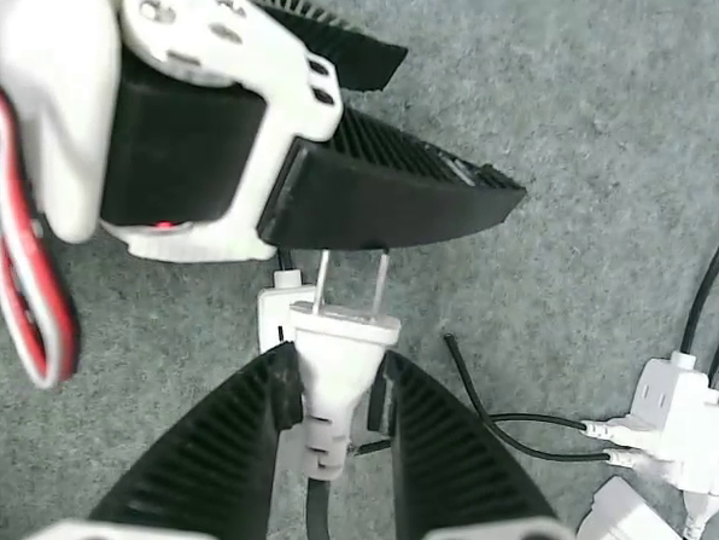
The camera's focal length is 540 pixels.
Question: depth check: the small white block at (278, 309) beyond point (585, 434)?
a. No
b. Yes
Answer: a. No

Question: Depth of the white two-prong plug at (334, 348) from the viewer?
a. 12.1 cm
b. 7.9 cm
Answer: a. 12.1 cm

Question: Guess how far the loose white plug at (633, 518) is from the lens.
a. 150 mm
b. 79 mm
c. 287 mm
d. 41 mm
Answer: c. 287 mm

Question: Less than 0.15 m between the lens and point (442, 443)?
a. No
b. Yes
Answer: b. Yes

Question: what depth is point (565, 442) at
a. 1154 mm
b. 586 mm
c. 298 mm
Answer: c. 298 mm

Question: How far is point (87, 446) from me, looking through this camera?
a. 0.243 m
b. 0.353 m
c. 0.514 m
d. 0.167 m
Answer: a. 0.243 m

